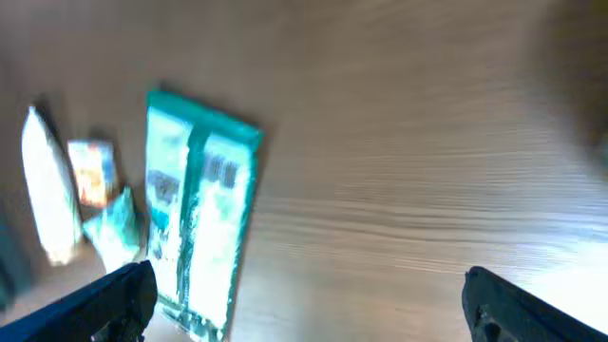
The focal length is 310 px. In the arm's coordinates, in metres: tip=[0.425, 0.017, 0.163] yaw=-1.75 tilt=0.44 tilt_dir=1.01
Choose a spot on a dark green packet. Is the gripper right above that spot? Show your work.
Dark green packet: at (201, 143)
Where the gripper would land: (387, 164)
Offset right in the image ≈ -0.170 m
Offset up in the image ≈ 0.006 m
Image right, in the arm's axes = (cos(yaw), sin(yaw)) = (cos(-1.75), sin(-1.75)) = (-0.178, -0.984)
Image up, in the arm's axes = (-sin(yaw), cos(yaw)) = (0.984, -0.178)
Move = offset right × image right + offset up × image up = -0.170 × (-0.178, -0.984) + 0.006 × (0.984, -0.178) = (0.036, 0.166) m
Target = tip + move = (0.425, 0.017) + (0.036, 0.166) = (0.461, 0.183) m
Length of the move = √(0.036² + 0.166²) = 0.170 m
Lined up (within 0.02 m)? 0.170 ≥ 0.02, so no
